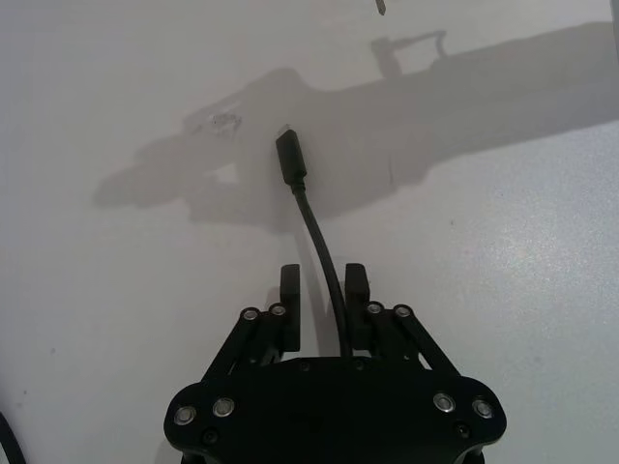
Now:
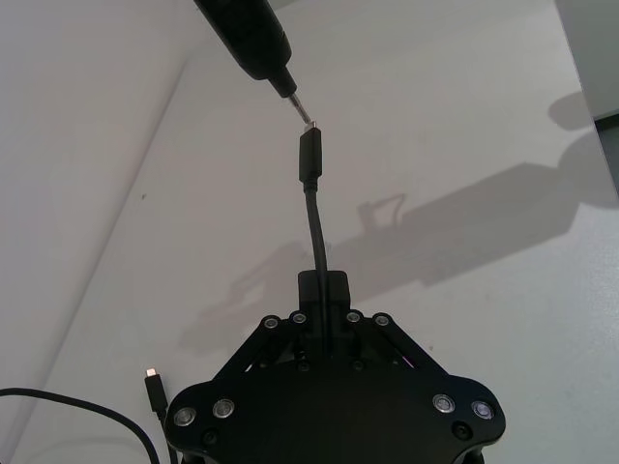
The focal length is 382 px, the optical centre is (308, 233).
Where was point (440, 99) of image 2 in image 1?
out of view
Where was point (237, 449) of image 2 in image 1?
on the gripper
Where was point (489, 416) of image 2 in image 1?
on the gripper
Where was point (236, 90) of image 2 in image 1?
out of view
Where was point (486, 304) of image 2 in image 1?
[455, 228]
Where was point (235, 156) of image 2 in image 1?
out of view
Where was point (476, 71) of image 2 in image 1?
out of view
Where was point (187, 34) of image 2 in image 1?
out of view
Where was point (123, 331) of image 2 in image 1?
out of view
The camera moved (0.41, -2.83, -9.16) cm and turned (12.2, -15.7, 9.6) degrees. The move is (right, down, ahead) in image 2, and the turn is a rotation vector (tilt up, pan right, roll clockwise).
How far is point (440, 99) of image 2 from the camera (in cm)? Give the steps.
Same point in image 1: out of view, so can't triangulate
Estimated depth ≈ 36.4 cm
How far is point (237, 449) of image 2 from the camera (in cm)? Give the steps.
Same point in image 1: it moves with the camera, so can't triangulate
Estimated depth ≈ 9.8 cm
